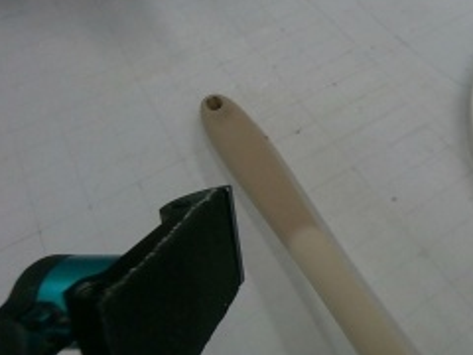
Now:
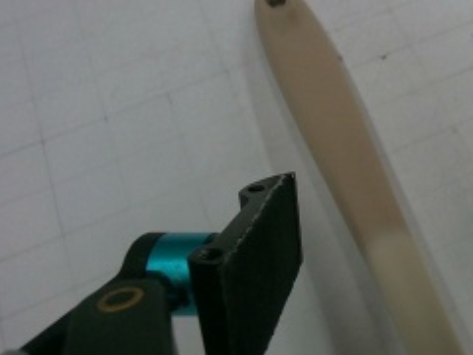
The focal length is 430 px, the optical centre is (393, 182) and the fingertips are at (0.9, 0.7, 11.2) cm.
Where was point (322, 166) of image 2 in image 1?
[259, 207]
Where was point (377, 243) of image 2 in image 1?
[295, 238]
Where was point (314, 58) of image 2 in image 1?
[245, 137]
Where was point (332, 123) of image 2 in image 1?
[262, 176]
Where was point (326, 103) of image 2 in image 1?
[256, 164]
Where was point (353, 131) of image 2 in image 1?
[278, 179]
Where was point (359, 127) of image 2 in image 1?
[282, 176]
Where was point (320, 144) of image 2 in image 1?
[255, 192]
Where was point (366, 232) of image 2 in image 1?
[287, 232]
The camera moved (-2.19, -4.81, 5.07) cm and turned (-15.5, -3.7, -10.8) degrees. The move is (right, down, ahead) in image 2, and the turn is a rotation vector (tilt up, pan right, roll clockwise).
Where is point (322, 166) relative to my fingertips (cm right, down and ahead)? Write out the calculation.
Match in image 1: (259, 207)
Lens distortion: small
Without the rotation = (259, 207) rotated by (15.5, 3.7, 10.8) degrees = (294, 67)
Parallax in y = 67 − 166 = -99 px
Pixels from centre = 67 − 182 = -115 px
Depth = (focal length × move down − pixels from centre × move ahead) / parallax = (430 × (-4.81) − (-115) × 5.07) / (-99) = (-2068.3 − (-583.05)) / (-99) = -1485.25 / (-99) = 15.0 cm
Right of the camera = (x − centre x) × depth / focal length = (322 − 393) × 15.0 / 430 = -2.5 cm
Down from the camera = (y − centre y) × depth / focal length = (166 − 182) × 15.0 / 430 = -0.6 cm
From the fingertips = (right, down, depth) − fingertips = (-2.5, -0.6, 15.0) − (0.9, 0.7, 11.2) = (-3.4, -1.3, 3.8) cm
If I closed now, would that point be between the fingertips? no
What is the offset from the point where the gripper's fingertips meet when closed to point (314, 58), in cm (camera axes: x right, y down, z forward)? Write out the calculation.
Match in image 1: (245, 137)
Lens distortion: small
Without the rotation = (245, 137) rotated by (15.5, 3.7, 10.8) degrees = (288, -11)
Parallax in y = -11 − 58 = -69 px
Pixels from centre = -11 − 182 = -193 px
Depth = (focal length × move down − pixels from centre × move ahead) / parallax = (430 × (-4.81) − (-193) × 5.07) / (-69) = (-2068.3 − (-978.51)) / (-69) = -1089.79 / (-69) = 15.8 cm
Right of the camera = (x − centre x) × depth / focal length = (314 − 393) × 15.8 / 430 = -2.9 cm
Down from the camera = (y − centre y) × depth / focal length = (58 − 182) × 15.8 / 430 = -4.6 cm
From the fingertips = (right, down, depth) − fingertips = (-2.9, -4.6, 15.8) − (0.9, 0.7, 11.2) = (-3.8, -5.3, 4.6) cm
If I closed now, would that point be between the fingertips? no
